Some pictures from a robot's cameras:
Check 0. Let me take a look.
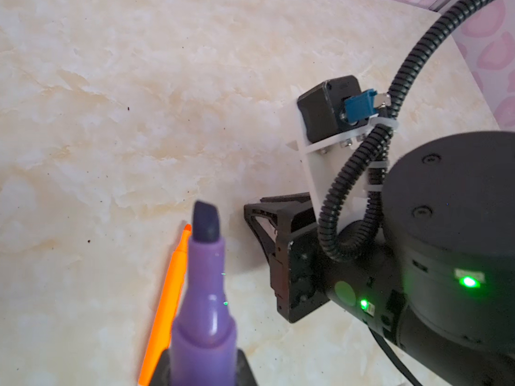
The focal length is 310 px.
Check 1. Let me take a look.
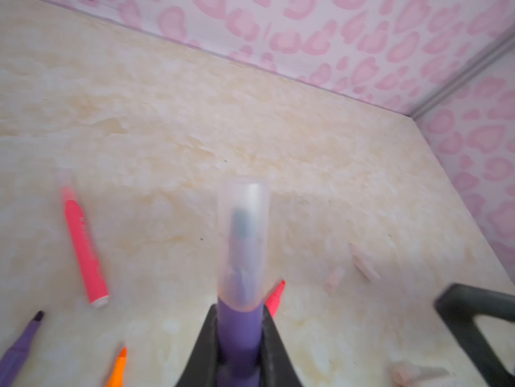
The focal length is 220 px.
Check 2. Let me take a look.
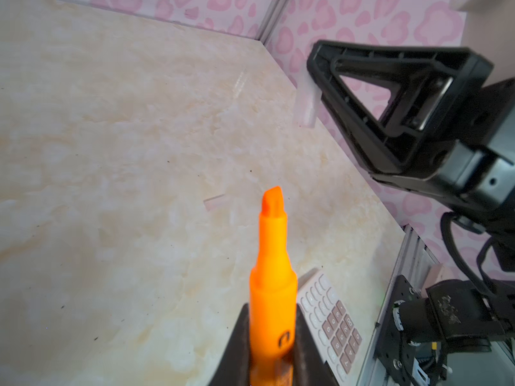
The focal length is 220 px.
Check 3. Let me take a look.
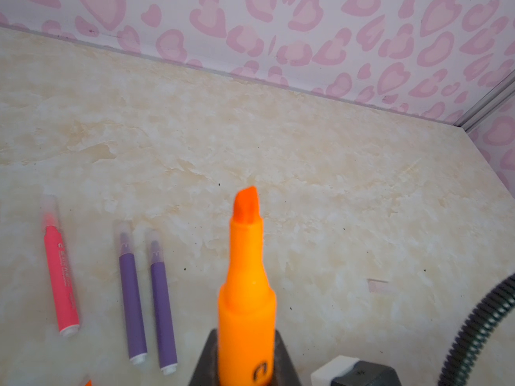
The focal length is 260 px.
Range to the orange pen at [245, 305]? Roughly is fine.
Close to 0.06 m.

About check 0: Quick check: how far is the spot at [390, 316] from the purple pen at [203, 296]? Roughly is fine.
Roughly 0.15 m.

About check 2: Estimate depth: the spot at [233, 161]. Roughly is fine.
I'd say 0.38 m.

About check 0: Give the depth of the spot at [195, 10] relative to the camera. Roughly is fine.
It's 0.37 m away.

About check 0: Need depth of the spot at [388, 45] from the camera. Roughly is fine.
Estimated at 0.58 m.

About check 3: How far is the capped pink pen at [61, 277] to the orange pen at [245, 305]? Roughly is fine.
It comes to 0.26 m.

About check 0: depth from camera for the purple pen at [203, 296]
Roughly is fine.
Approximately 0.06 m.

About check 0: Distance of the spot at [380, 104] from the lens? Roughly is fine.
It's 0.17 m away.

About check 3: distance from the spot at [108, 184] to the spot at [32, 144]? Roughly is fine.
Approximately 0.11 m.

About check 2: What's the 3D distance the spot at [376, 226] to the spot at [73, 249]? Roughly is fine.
Best guess: 0.56 m.

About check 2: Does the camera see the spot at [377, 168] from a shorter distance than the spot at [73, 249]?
Yes

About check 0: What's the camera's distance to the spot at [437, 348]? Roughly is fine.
The camera is 0.17 m from the spot at [437, 348].

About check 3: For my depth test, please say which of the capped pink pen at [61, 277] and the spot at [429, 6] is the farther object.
Farther: the spot at [429, 6]

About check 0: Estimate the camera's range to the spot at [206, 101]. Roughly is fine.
0.34 m.

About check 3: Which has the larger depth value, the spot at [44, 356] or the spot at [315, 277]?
The spot at [315, 277] sits farther back.

